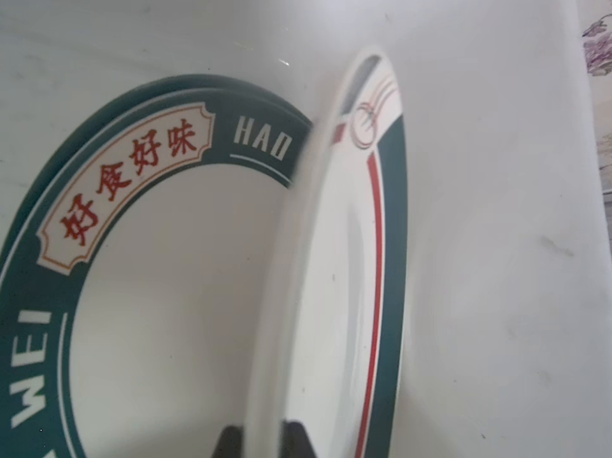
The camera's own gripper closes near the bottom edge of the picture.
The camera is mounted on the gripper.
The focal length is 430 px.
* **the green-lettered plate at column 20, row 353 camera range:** 4.7 inches
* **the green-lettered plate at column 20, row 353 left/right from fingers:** left by 2.7 inches
